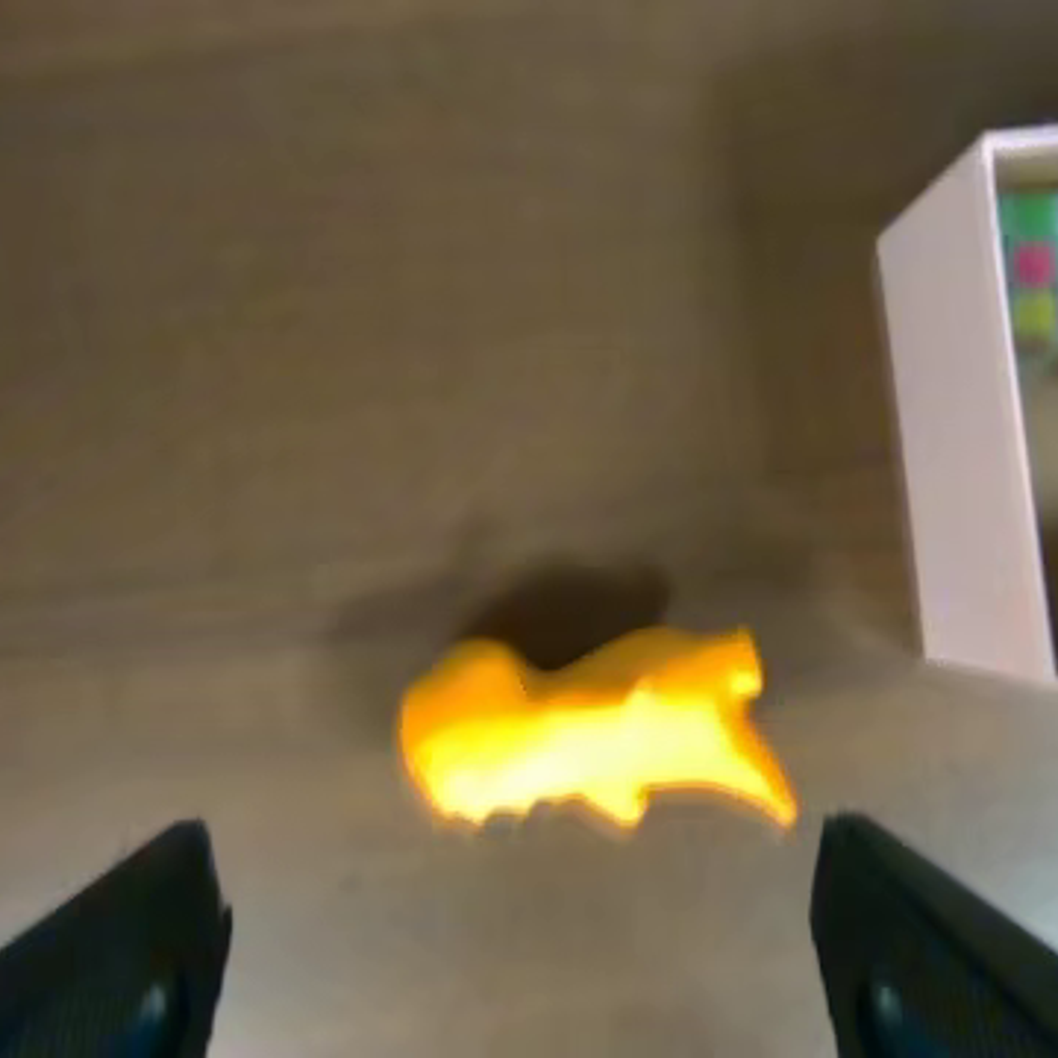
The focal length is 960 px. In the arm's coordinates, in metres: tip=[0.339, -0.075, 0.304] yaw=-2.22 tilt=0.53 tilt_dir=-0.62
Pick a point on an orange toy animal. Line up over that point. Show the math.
Orange toy animal: at (615, 730)
Where the gripper would land: (534, 672)
Offset right in the picture: about 0.030 m
Offset up in the picture: about -0.019 m
Picture right, in the arm's axes = (cos(yaw), sin(yaw)) = (cos(-2.22), sin(-2.22)) = (-0.605, -0.797)
Picture up, in the arm's axes = (-sin(yaw), cos(yaw)) = (0.797, -0.605)
Move = offset right * picture right + offset up * picture up = 0.030 * (-0.605, -0.797) + (-0.019) * (0.797, -0.605) = (-0.033, -0.012) m
Target = tip + move = (0.339, -0.075) + (-0.033, -0.012) = (0.306, -0.087) m
Distance to move = sqrt((-0.033)^2 + (-0.012)^2) = 0.035 m
Lined up before the move (within 0.02 m)? 0.035 >= 0.02, so no
